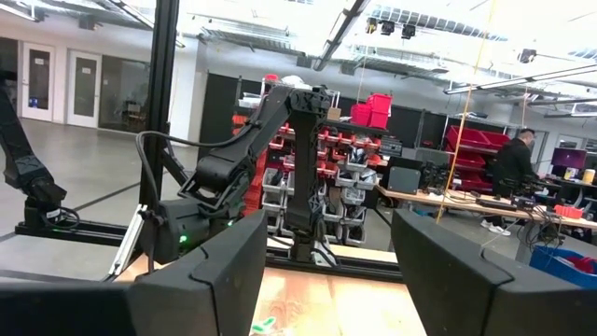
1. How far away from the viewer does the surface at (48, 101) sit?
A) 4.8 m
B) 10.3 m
A
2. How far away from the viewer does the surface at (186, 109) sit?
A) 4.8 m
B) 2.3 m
A
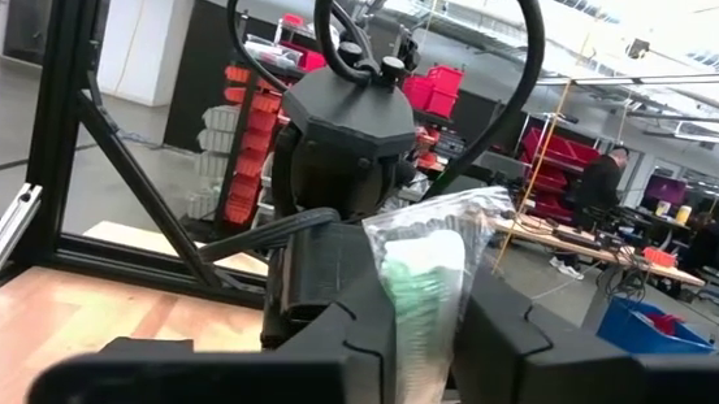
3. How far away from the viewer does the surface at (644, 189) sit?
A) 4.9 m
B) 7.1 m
A
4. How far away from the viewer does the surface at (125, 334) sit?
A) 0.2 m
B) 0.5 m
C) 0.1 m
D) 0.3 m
B
